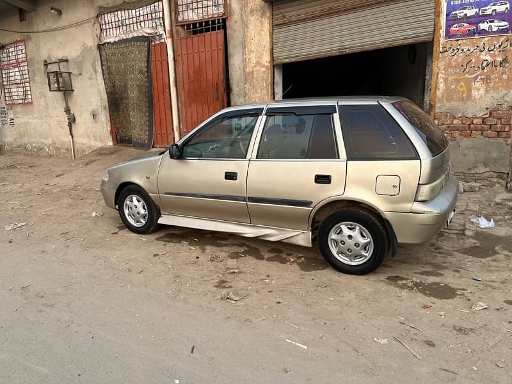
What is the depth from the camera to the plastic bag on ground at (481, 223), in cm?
522.3
